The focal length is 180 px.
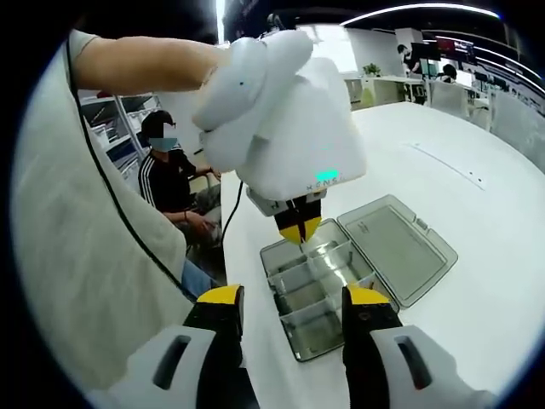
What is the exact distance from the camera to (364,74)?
10.486 ft

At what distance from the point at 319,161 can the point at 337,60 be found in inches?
195.99

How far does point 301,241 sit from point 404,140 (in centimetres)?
51.2

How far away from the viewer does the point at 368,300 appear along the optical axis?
0.272ft

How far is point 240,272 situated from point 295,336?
14.5 cm

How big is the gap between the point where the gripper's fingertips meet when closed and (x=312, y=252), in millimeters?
150

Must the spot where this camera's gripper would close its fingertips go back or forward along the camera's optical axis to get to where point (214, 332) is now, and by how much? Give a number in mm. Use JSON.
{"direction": "back", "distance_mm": 70}

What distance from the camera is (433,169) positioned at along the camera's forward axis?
0.326 metres

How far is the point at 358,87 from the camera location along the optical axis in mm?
3384

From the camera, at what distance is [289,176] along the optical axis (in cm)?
7.1

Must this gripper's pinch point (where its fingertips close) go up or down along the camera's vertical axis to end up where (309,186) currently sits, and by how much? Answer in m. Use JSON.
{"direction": "up", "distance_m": 0.064}

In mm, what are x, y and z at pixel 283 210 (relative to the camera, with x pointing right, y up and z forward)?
(-2, -3, 173)

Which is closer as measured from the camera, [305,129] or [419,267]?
[305,129]

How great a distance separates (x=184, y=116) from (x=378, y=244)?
4375 mm

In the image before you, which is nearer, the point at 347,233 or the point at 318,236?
the point at 347,233

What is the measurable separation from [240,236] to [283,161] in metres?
0.305

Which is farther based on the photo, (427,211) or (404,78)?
(404,78)

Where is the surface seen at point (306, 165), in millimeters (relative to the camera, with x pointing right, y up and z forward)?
(8, 17, 70)

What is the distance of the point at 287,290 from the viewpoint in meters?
0.234

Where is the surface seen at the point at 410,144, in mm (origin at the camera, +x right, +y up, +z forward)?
(383, 196, 435)

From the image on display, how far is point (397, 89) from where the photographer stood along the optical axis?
109.58 inches

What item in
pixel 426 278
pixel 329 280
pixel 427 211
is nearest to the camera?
pixel 426 278

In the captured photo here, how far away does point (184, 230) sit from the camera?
83.1 cm

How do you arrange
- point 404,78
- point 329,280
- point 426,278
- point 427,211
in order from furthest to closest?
point 404,78 > point 427,211 > point 329,280 > point 426,278

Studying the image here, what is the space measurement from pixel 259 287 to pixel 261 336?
0.259 feet

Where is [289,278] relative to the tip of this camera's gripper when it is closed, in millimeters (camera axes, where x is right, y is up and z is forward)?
(-6, -34, 89)

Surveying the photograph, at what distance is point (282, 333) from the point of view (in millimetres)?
190
